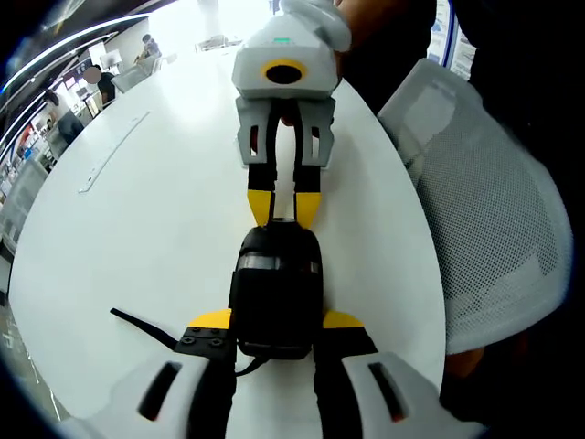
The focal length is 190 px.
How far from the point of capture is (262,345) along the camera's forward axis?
0.271ft

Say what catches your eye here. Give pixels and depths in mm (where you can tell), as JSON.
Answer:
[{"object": "case", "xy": [273, 283], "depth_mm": 85}, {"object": "grey mesh chair", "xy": [474, 229]}]

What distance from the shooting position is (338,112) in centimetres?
33.7

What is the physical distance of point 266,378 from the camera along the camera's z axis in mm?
120

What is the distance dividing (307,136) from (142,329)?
0.24 metres

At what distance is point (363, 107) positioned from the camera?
36.4 cm

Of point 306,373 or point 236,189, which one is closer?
point 306,373

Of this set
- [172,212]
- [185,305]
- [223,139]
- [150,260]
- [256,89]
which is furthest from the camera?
[223,139]

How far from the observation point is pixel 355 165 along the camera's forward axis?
248 millimetres

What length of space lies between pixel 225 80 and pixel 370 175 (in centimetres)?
54.5

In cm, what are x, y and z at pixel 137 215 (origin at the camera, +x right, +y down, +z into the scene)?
(-19.3, -0.9, 20.0)

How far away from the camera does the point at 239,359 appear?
128 mm

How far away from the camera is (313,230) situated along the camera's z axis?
0.638 feet

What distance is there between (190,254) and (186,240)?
1.8 centimetres

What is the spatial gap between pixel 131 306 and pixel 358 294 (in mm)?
231

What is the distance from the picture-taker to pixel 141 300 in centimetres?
14.7

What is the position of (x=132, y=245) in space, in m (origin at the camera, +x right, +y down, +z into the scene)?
(-0.181, 0.028, 0.178)

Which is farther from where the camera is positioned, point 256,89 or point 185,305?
point 185,305
